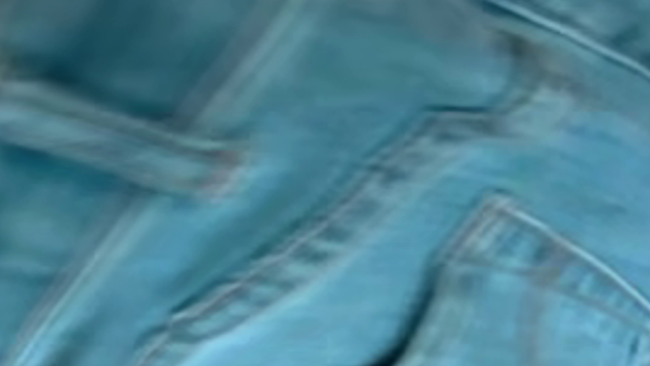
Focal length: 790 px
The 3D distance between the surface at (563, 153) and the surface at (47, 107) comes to 14.1 cm.
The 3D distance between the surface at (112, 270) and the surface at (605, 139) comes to 14.0 cm.
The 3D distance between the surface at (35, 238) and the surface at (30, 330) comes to 2.7 cm.
